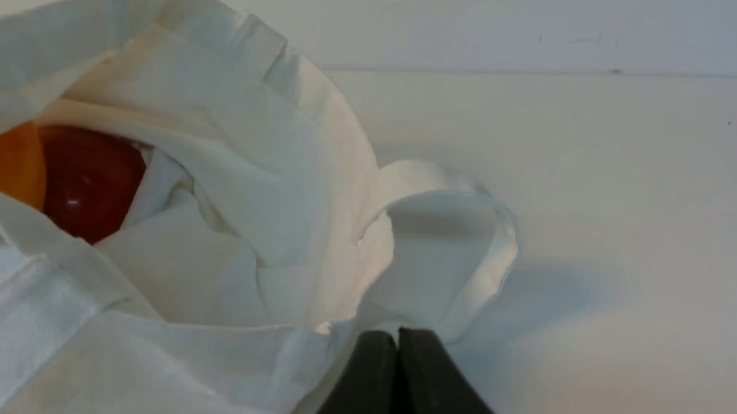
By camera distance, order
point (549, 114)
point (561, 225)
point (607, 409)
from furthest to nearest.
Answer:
point (549, 114) > point (561, 225) > point (607, 409)

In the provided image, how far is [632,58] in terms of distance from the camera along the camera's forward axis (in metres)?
0.56

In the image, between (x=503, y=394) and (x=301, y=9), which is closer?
(x=503, y=394)

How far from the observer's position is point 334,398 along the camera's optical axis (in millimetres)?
91

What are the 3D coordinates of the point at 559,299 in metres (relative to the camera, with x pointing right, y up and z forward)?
(0.100, -0.049, 0.349)

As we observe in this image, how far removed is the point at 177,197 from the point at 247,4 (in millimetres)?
250

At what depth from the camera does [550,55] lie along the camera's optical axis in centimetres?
56.0

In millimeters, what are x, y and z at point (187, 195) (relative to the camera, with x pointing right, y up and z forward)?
(-94, 6, 341)

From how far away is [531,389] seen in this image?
0.30m

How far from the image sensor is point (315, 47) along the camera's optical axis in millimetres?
557

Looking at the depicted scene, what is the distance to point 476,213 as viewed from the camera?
406 millimetres

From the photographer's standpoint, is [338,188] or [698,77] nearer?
[338,188]

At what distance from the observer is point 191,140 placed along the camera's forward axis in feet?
1.12

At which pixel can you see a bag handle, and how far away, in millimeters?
(495, 265), 352 millimeters

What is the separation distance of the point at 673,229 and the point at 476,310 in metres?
0.15

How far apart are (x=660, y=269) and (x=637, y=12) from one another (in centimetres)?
25.4

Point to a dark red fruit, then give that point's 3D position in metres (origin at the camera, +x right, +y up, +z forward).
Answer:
(91, 182), at (-0.129, 0.012, 0.308)

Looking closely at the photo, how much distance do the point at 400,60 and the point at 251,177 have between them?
0.841 ft

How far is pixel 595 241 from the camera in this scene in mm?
391

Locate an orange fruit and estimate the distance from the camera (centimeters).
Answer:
(0,162), 25.2 centimeters
